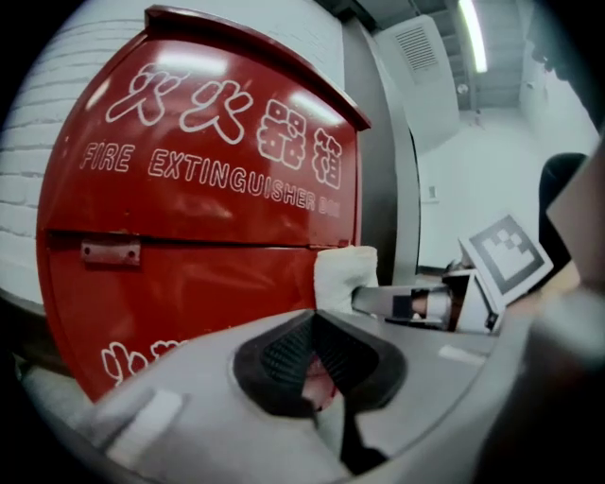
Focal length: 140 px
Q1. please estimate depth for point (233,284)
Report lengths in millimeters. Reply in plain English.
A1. That's 95 mm.

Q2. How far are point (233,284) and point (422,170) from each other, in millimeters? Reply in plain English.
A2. About 3322 mm apart.

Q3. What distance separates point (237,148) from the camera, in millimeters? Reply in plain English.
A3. It's 88 mm away.

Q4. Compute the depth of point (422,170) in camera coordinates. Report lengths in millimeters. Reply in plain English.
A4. Its depth is about 2142 mm.

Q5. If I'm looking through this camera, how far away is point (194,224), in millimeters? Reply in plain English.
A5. 75 mm.

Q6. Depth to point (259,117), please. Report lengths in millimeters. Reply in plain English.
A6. It's 95 mm away.

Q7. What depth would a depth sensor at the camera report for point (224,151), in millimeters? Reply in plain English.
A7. Maybe 82 mm.

